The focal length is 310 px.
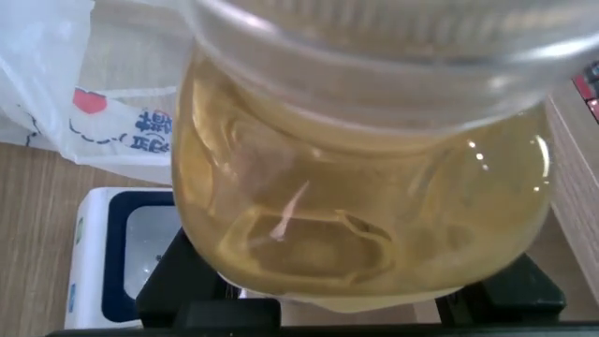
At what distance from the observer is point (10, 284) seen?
20.7cm

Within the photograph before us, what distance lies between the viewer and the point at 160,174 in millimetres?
224

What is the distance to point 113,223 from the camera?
0.20 meters

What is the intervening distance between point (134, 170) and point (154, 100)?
0.13 meters

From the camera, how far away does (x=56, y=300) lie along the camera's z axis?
0.709ft

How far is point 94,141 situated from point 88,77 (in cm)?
12.7

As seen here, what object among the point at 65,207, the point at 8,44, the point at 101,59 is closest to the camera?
the point at 8,44

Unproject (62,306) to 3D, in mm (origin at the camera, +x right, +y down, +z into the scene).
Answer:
(-172, 101, 217)

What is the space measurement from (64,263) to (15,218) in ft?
0.15

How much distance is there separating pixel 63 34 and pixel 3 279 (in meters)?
0.17

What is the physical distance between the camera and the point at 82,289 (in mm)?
185

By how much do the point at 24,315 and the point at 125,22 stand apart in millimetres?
284

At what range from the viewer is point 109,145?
0.695ft

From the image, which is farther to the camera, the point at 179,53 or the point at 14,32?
the point at 179,53

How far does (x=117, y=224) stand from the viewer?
20.6cm

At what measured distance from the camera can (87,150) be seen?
19.1 cm

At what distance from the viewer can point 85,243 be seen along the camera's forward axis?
0.20m

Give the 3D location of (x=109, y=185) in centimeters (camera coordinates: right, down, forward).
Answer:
(-16.7, 1.6, 26.3)

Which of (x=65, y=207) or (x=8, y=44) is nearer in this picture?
(x=8, y=44)

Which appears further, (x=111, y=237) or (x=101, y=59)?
(x=101, y=59)

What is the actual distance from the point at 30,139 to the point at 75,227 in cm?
7.6

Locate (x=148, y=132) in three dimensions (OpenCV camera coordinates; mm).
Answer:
(-149, -34, 296)

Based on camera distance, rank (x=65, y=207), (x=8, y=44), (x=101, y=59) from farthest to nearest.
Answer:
(x=101, y=59), (x=65, y=207), (x=8, y=44)
